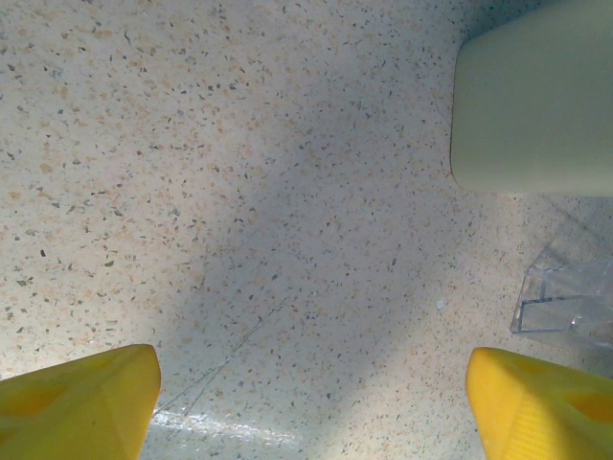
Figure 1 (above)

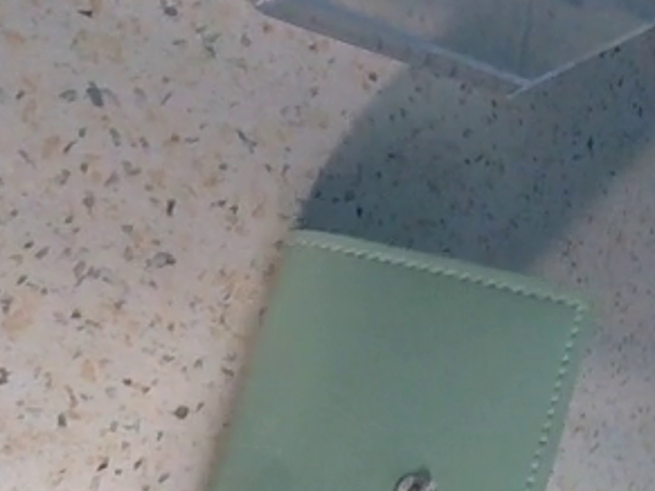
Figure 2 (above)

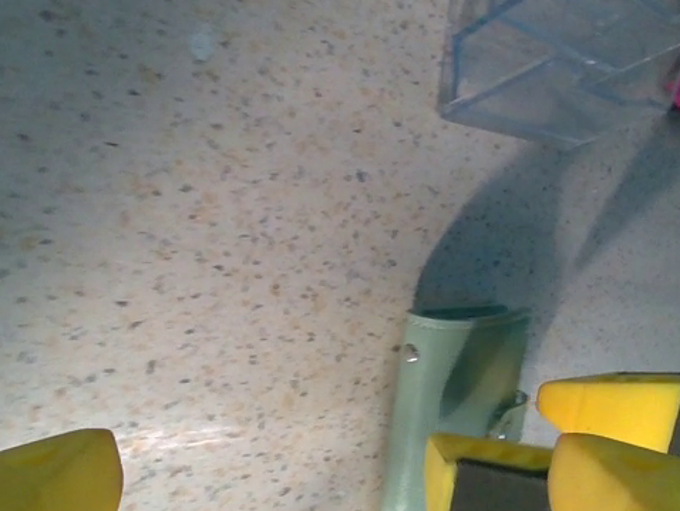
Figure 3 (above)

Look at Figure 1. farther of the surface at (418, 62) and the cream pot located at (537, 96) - The surface at (418, 62)
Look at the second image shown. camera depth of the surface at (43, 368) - 18 cm
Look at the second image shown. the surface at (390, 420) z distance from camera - 20 cm
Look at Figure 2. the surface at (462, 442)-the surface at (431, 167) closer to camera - The surface at (462, 442)
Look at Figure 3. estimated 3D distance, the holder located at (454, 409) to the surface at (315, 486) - 6 cm
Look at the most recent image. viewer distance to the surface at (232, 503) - 19 cm
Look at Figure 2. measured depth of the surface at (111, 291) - 19 cm
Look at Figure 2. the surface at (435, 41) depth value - 25 cm
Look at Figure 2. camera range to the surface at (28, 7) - 17 cm
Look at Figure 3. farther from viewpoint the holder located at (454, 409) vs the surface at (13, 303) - The holder located at (454, 409)
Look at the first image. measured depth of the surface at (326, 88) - 23 cm
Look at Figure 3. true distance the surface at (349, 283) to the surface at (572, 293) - 17 cm
